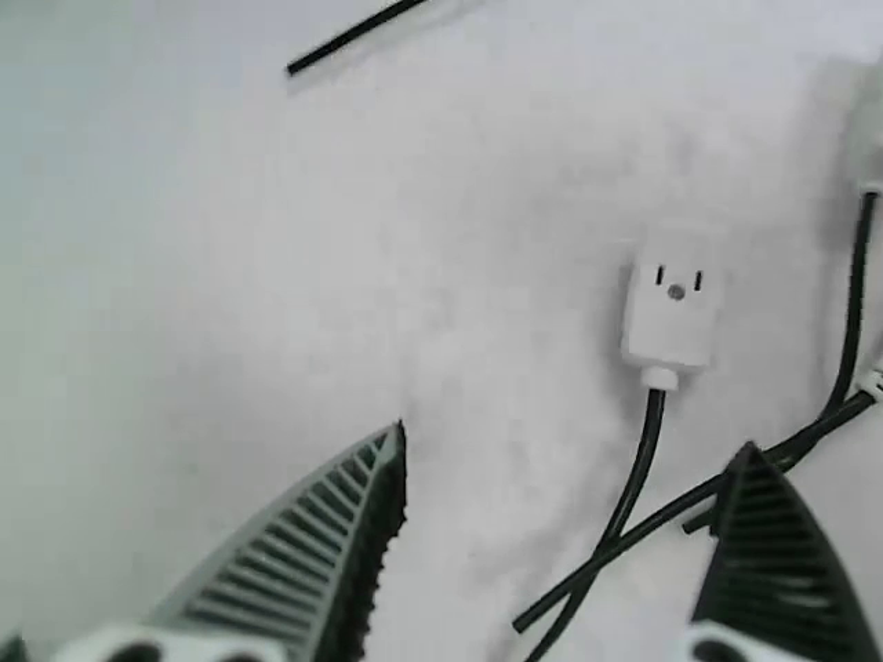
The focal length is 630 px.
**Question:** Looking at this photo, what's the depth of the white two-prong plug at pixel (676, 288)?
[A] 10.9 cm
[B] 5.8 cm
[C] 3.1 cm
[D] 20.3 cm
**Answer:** [D]

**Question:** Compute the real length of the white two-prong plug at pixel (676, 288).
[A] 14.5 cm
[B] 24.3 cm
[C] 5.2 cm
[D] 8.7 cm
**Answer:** [C]

